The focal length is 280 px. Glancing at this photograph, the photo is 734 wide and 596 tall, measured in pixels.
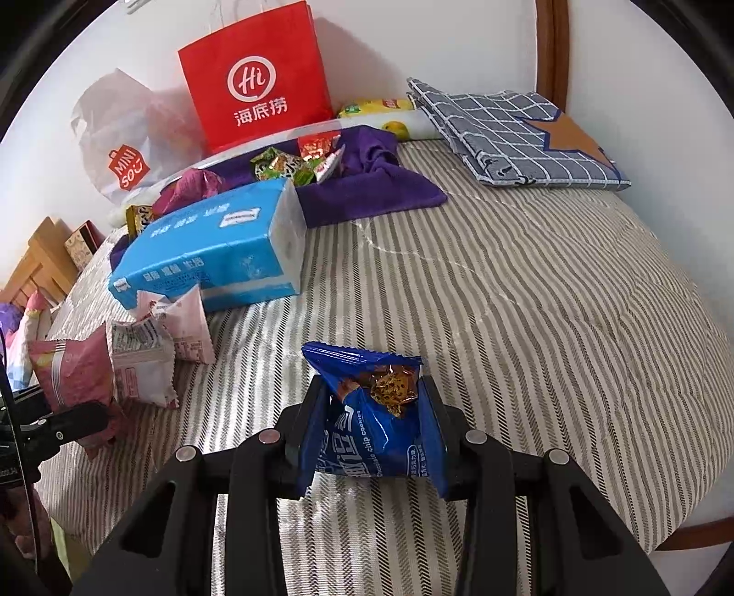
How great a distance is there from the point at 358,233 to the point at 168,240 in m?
0.149

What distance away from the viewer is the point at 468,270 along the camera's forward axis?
18.3 cm

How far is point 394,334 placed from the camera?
156mm

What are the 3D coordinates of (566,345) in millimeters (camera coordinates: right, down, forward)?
(112, 20, 136)

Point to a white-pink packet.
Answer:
(142, 362)

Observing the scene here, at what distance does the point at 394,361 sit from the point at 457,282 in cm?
8.7

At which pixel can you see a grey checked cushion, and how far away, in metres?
[514, 138], 0.291 metres

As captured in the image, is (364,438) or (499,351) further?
(499,351)

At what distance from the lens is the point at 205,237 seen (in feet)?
0.488

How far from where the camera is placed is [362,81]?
0.409 m

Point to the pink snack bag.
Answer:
[74,372]

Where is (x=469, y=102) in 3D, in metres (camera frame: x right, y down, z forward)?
(0.158, -0.345, 0.352)

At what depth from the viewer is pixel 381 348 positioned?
0.497 feet

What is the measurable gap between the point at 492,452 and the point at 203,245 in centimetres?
17.5

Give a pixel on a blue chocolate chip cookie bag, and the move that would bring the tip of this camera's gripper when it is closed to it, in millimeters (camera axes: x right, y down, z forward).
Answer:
(372, 408), offset (-2, 0, -27)

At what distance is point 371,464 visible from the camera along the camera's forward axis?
3.91 inches

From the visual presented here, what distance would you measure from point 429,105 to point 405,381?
37.9cm

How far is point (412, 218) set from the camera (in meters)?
0.230

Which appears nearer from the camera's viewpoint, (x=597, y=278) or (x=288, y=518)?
(x=288, y=518)

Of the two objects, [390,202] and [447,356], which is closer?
[447,356]

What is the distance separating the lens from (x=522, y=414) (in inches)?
4.66
